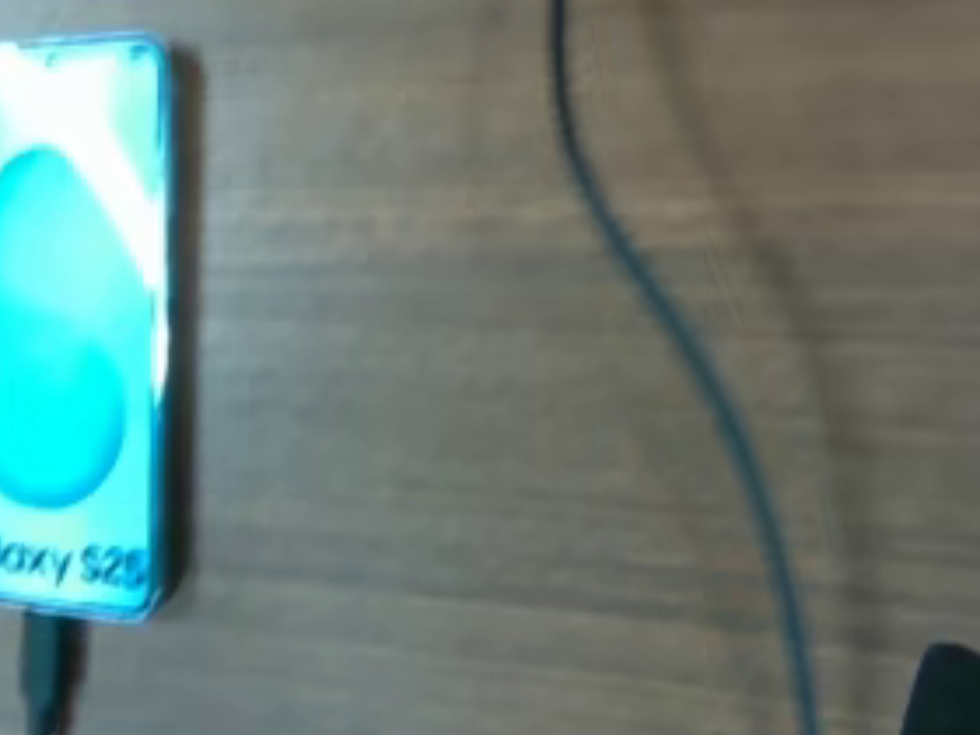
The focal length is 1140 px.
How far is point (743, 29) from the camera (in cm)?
24.6
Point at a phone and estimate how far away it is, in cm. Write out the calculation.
Position in the image: (54, 103)
Opposite edges: (50, 610), (58, 39)
Size in the image = sqrt((58 - 50)^2 + (610 - 39)^2) = 571 px
True size: about 14.7 cm
Distance = focal length * true size / size in the image = 1140 * 14.7 / 571 = 29.3 cm
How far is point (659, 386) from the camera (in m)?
0.249
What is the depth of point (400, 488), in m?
0.268
